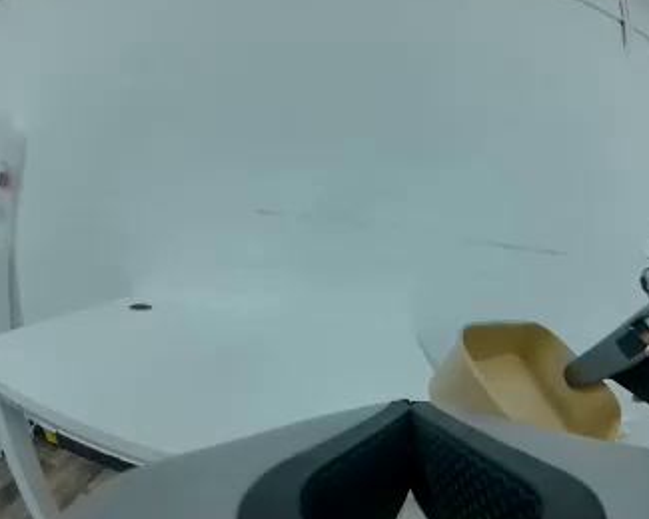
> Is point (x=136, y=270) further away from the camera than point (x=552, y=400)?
yep
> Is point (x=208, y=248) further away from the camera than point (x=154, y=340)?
yep
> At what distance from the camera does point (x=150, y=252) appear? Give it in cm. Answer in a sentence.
It's roughly 98.1 cm from the lens.
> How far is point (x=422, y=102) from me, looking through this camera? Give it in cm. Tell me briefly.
Approximately 87.6 cm.
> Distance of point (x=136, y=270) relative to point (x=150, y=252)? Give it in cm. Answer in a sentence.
I get 8.1 cm.
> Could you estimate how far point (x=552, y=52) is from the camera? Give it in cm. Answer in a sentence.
It's about 81.8 cm away.
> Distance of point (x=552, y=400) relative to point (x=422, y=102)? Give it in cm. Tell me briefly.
Around 93.8 cm, point to point.
